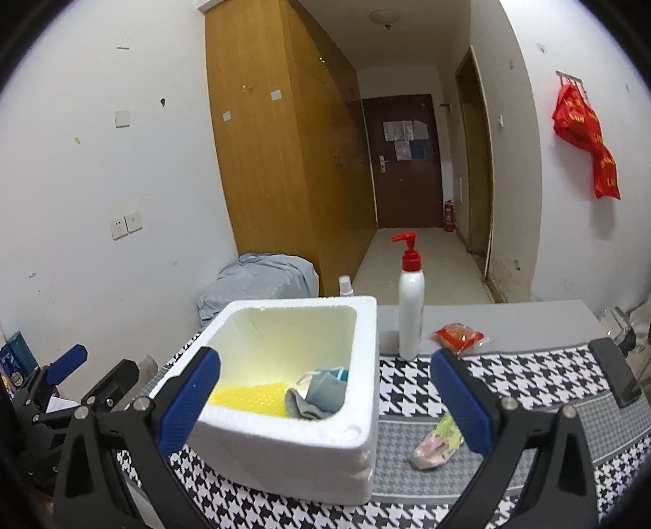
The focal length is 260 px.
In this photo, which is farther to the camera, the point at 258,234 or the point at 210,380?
the point at 258,234

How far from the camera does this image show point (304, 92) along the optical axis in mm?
1307

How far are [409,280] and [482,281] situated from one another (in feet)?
6.73

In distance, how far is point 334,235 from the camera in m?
1.79

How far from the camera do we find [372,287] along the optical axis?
7.091 ft

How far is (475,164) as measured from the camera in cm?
212.3

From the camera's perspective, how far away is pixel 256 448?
127 millimetres

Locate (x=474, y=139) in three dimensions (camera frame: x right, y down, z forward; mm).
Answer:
(1496, -1287, 2009)

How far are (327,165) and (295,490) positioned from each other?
5.795 ft

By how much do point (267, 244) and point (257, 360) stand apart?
4.380ft

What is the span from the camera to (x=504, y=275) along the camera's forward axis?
146.9 cm

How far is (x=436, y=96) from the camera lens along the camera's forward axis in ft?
9.12

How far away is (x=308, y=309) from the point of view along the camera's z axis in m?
0.26

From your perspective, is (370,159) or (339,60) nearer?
(339,60)

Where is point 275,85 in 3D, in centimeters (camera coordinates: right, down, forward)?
(-27.5, -101.3, 114.7)

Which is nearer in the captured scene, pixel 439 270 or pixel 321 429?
pixel 321 429

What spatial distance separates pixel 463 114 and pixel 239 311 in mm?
2767

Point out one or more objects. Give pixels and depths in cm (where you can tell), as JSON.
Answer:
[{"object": "white foam box", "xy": [307, 453], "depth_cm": 11.9}, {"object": "small spray bottle", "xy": [344, 286], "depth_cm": 39.1}, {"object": "small pastel packet", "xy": [436, 443], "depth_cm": 19.7}, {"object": "grey cloth", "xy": [301, 406]}, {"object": "blue face mask", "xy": [326, 385], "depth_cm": 22.6}, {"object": "phone", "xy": [617, 373]}]
